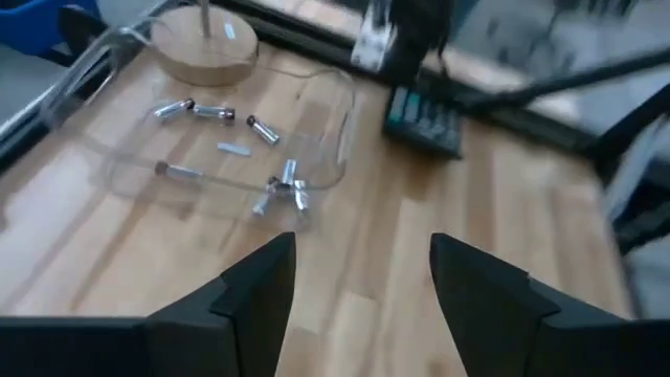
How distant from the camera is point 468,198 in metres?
0.467

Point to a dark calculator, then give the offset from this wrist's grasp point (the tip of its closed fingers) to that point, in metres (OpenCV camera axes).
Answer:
(424,115), offset (0.119, -0.131, 0.392)

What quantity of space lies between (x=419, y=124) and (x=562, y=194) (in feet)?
0.829

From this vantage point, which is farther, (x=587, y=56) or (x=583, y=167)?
(x=587, y=56)

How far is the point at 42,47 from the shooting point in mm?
1528

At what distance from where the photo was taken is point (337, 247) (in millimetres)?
380

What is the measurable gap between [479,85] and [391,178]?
11.52 inches

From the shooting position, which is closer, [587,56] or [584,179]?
[584,179]

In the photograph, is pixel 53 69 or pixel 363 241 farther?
pixel 53 69

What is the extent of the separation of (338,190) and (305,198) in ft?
0.148

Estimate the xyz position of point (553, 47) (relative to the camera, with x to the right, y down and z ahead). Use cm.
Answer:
(171.1, -113.9, 265.9)

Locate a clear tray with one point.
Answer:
(230,157)

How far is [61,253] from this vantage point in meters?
0.310

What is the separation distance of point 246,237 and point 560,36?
3411 mm

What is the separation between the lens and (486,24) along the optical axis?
2.623 m

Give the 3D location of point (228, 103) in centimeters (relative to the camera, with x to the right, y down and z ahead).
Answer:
(-14.7, -12.0, 45.9)

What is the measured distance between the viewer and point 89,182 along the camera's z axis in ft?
1.158

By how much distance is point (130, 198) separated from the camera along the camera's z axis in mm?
354

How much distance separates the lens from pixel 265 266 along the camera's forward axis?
0.079m
